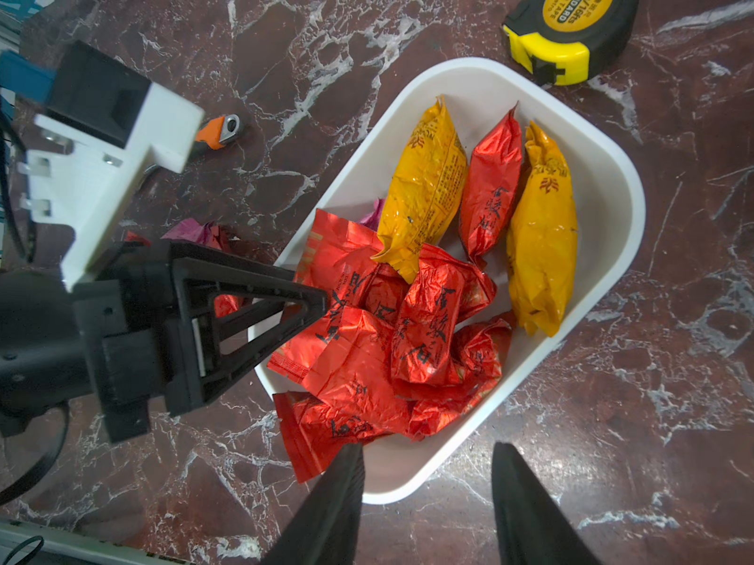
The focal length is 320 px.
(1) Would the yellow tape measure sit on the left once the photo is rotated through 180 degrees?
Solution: Yes
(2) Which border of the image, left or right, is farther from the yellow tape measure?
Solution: Left
